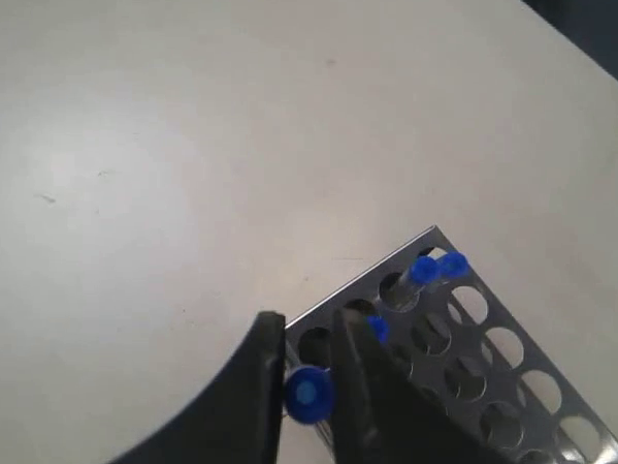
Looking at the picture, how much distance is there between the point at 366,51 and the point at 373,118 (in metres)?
0.07

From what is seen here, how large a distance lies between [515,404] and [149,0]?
423 mm

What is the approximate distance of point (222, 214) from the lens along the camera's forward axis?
36.9cm

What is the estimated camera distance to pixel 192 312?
339 mm

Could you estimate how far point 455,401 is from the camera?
0.24 m

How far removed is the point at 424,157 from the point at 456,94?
0.07 metres

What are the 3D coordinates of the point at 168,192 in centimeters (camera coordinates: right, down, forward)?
(-10.3, -2.9, 37.3)

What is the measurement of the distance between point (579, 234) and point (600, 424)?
177 mm

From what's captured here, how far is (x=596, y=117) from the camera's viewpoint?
431 mm

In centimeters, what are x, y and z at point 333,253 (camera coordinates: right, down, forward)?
(1.8, 1.5, 36.3)

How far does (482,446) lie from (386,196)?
321mm

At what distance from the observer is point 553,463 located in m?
0.24

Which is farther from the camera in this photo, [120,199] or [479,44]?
[479,44]

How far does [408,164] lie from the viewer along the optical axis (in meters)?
0.40

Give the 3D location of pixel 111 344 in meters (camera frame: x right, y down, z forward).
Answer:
(-0.124, 0.071, 0.327)

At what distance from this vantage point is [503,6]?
0.47 m

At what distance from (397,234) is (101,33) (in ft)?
0.98

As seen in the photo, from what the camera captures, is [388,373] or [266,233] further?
[266,233]

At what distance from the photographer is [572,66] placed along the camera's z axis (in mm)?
452

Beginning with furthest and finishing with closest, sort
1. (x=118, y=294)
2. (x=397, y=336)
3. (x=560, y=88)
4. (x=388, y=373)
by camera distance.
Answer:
(x=560, y=88), (x=118, y=294), (x=397, y=336), (x=388, y=373)

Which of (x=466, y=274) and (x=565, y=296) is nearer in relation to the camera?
(x=466, y=274)

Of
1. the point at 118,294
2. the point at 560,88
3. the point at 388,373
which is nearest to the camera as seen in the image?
the point at 388,373

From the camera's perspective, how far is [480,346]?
9.92 inches
